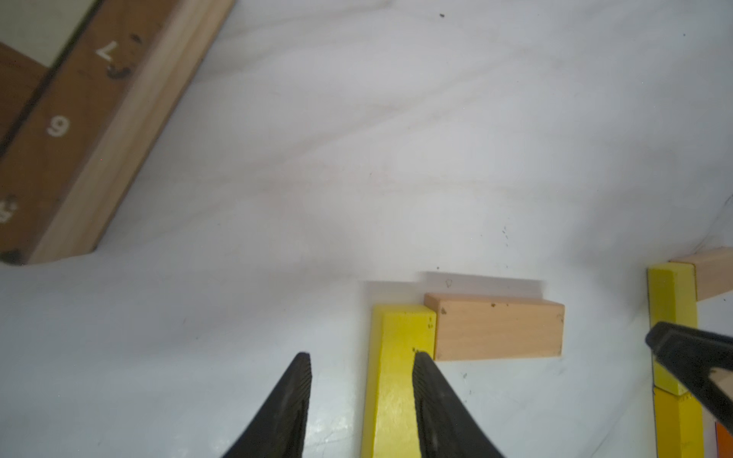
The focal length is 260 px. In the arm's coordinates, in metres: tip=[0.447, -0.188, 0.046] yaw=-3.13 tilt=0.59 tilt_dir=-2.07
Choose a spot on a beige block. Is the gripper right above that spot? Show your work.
Beige block: pixel (497, 329)
Spot straight below the gripper: (342, 334)
Error right in the image: about 0.081 m
Error up in the image: about -0.002 m
Image right, in the arm's axes = (cos(yaw), sin(yaw)) = (cos(-3.13), sin(-3.13)) = (-1.000, -0.012)
Image up, in the arm's axes = (-sin(yaw), cos(yaw)) = (0.012, -1.000)
Move = error right * image right + error up * image up = 0.081 * (-1.000, -0.012) + (-0.002) * (0.012, -1.000) = (-0.081, 0.001) m
Goal = tip + move = (0.447, -0.188) + (-0.081, 0.001) = (0.366, -0.187) m
Distance to move = sqrt((-0.081)^2 + 0.001^2) = 0.081 m
Lined up (within 0.02 m)? 0.081 >= 0.02, so no
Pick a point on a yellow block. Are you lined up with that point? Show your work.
Yellow block: pixel (396, 380)
Spot straight below the gripper: (342, 334)
Error right in the image: about 0.022 m
Error up in the image: about -0.017 m
Image right, in the arm's axes = (cos(yaw), sin(yaw)) = (cos(-3.13), sin(-3.13)) = (-1.000, -0.012)
Image up, in the arm's axes = (-sin(yaw), cos(yaw)) = (0.012, -1.000)
Move = error right * image right + error up * image up = 0.022 * (-1.000, -0.012) + (-0.017) * (0.012, -1.000) = (-0.022, 0.017) m
Goal = tip + move = (0.447, -0.188) + (-0.022, 0.017) = (0.425, -0.171) m
Distance to move = sqrt((-0.022)^2 + 0.017^2) = 0.028 m
Lined up (within 0.02 m)? 0.028 >= 0.02, so no
